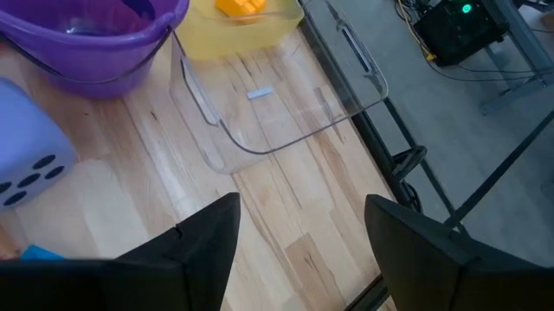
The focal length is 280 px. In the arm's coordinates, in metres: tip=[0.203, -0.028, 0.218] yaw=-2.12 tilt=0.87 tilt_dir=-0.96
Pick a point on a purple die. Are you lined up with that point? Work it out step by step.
Purple die: at (37, 150)
Going straight down, the gripper lands at: (192, 252)
Error right in the picture ≈ -0.137 m
Error up in the picture ≈ 0.061 m
Picture right, in the arm's axes = (cos(yaw), sin(yaw)) = (cos(-2.12), sin(-2.12)) = (-0.522, -0.853)
Picture up, in the arm's axes = (-sin(yaw), cos(yaw)) = (0.853, -0.522)
Move = error right × picture right + error up × picture up = -0.137 × (-0.522, -0.853) + 0.061 × (0.853, -0.522) = (0.124, 0.085) m
Target = tip + move = (0.203, -0.028) + (0.124, 0.085) = (0.327, 0.057) m
Distance to move = √(0.124² + 0.085²) = 0.150 m
Lined up (within 0.02 m)? 0.150 ≥ 0.02, so no
